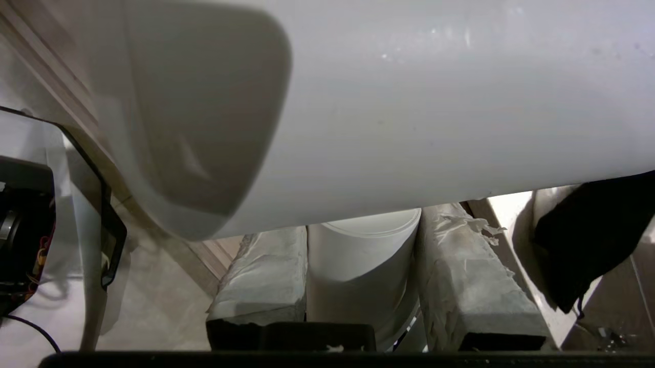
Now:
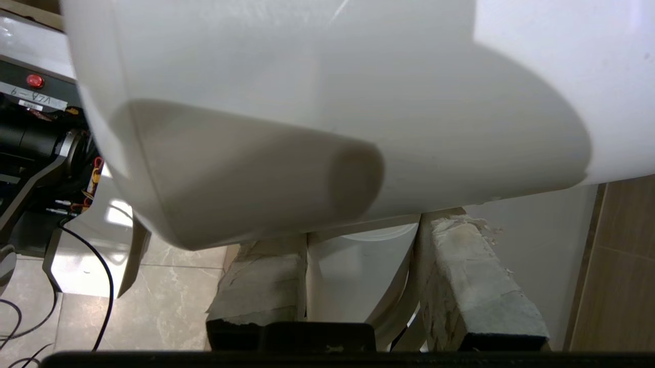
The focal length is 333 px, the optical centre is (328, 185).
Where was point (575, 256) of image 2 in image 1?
out of view
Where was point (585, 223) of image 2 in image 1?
out of view
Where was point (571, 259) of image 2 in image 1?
out of view
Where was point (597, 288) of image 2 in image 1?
out of view
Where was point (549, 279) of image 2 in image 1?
out of view
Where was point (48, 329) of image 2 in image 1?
out of view
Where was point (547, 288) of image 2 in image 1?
out of view
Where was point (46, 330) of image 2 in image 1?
out of view
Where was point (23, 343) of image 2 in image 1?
out of view
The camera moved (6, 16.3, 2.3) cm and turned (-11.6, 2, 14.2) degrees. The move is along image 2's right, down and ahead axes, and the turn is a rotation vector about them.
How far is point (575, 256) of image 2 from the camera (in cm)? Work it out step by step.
Same point in image 1: out of view, so can't triangulate
Estimated depth ≈ 106.8 cm
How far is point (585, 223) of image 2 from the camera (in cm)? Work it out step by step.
Same point in image 1: out of view, so can't triangulate
Estimated depth ≈ 106.6 cm
